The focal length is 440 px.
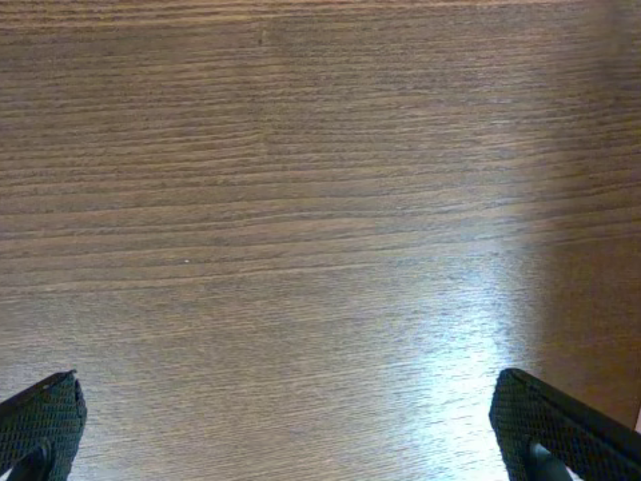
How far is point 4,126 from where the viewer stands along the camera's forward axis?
0.16 m

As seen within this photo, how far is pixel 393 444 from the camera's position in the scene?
224mm

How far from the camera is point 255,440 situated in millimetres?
210

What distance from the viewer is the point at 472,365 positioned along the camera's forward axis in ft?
0.72

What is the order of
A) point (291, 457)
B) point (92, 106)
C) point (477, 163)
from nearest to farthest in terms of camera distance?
1. point (92, 106)
2. point (477, 163)
3. point (291, 457)

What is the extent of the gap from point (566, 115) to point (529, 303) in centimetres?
8.9

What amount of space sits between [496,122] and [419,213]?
0.05 m

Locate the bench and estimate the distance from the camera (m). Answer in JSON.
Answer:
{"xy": [262, 201], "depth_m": 0.183}

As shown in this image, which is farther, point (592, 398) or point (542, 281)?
point (592, 398)

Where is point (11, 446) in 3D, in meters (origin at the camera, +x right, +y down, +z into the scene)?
(-0.052, 0.035, 0.068)

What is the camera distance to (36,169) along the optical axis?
163 millimetres

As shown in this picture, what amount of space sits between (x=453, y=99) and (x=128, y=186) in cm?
14.0

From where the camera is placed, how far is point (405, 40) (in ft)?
0.58

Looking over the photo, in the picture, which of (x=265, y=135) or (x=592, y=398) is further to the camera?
(x=592, y=398)

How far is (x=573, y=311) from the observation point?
224 mm

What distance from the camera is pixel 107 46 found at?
0.16 meters

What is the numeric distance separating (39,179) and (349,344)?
15.1 cm

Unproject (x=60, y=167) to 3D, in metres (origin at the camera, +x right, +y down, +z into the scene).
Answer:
(-0.103, -0.029, 0.165)
